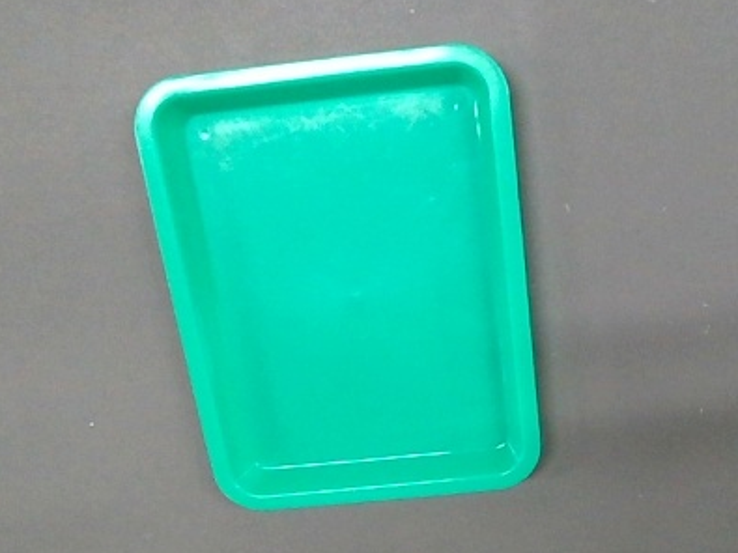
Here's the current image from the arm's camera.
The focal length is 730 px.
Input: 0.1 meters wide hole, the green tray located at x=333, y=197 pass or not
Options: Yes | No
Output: No
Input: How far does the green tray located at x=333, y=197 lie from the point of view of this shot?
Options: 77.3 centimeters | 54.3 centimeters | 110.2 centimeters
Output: 54.3 centimeters
